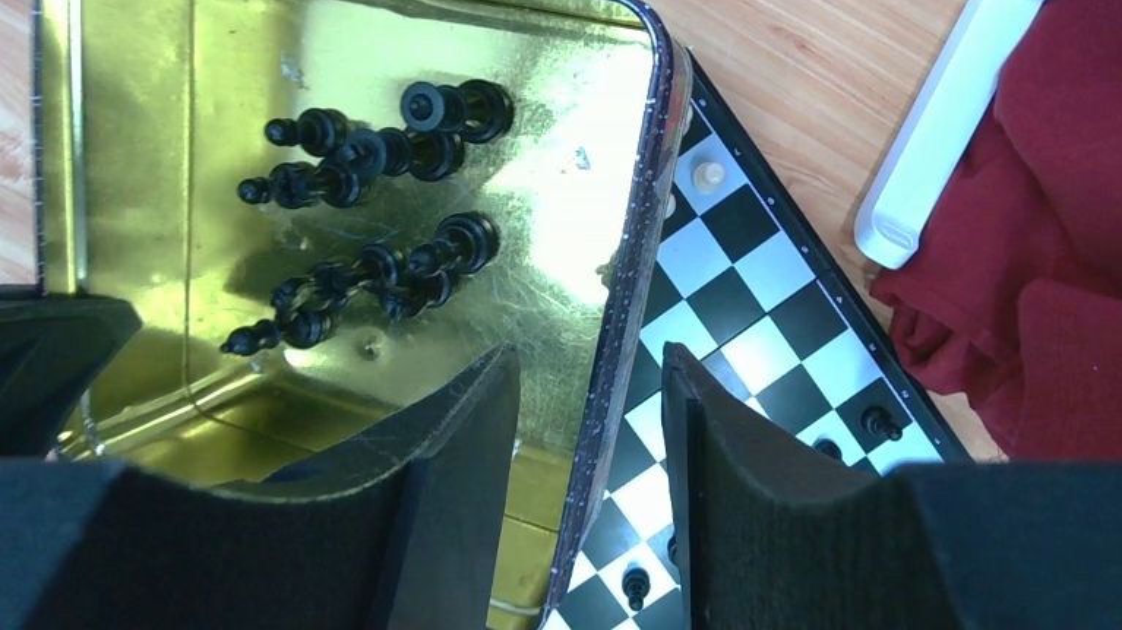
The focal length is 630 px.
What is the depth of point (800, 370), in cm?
33.9
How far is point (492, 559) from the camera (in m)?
0.113
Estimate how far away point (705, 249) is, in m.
0.336
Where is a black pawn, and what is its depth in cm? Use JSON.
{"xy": [467, 110], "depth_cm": 18.3}
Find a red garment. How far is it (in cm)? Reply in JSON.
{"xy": [1061, 294], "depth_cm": 23.6}
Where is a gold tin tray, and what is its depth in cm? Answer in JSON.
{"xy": [212, 29], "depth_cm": 20.3}
